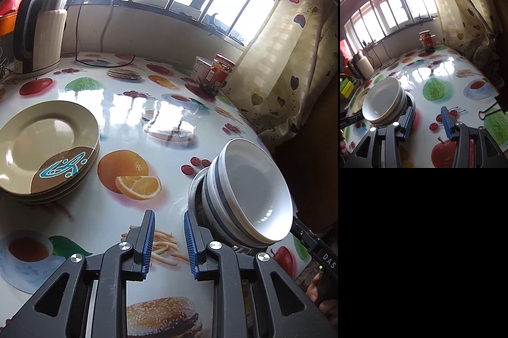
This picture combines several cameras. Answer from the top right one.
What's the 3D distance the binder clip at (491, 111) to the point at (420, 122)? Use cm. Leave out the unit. 16.7
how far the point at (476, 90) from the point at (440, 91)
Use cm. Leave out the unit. 10.2
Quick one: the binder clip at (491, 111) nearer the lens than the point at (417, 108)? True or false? True
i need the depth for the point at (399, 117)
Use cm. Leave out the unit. 12.6
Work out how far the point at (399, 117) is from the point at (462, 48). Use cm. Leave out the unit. 56.3
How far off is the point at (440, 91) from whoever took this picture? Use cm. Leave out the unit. 21.7
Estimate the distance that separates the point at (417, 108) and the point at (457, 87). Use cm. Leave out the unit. 12.0
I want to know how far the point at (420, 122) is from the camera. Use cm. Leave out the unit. 16.9
